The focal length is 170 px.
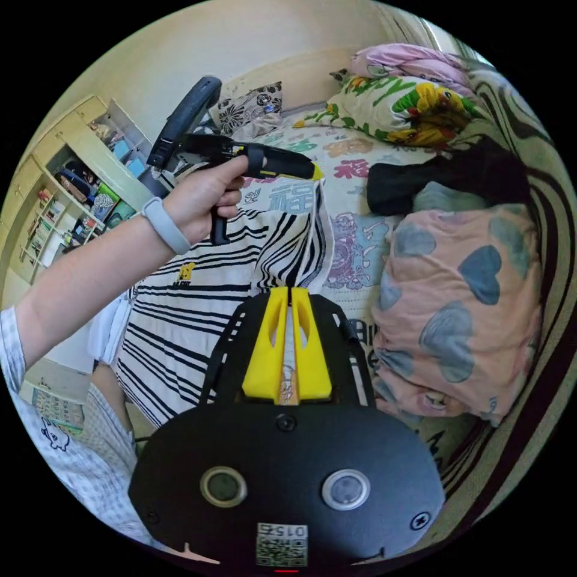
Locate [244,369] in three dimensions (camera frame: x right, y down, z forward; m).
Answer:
(-0.017, 0.032, 0.066)

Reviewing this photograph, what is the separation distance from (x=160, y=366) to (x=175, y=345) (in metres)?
0.07

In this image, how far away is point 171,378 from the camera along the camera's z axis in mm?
248

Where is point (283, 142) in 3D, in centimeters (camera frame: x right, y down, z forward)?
(-0.8, -63.7, 54.7)

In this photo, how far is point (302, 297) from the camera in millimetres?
108

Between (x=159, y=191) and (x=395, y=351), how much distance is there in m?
3.05

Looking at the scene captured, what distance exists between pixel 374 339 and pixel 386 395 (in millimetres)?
66

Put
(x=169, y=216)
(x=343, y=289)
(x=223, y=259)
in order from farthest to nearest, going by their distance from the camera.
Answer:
(x=223, y=259) > (x=343, y=289) > (x=169, y=216)

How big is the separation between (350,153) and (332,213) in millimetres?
281

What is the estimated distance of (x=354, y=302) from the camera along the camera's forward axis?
208 mm

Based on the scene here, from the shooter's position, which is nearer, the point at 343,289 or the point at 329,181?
the point at 343,289

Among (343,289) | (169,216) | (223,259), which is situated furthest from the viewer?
(223,259)

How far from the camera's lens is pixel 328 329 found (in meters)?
0.08

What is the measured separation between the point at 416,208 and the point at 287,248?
0.21 meters

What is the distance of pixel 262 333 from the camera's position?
81 millimetres

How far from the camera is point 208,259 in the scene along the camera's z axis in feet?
1.11

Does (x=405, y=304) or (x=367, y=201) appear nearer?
(x=405, y=304)

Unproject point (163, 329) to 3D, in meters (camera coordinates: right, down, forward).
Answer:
(-0.266, 0.080, 0.307)

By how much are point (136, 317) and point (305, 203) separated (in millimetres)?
539

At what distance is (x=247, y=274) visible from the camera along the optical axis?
28.1 centimetres

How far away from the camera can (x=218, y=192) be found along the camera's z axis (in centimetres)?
13.5

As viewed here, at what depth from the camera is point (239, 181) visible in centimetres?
15.7

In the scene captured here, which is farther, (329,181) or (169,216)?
(329,181)
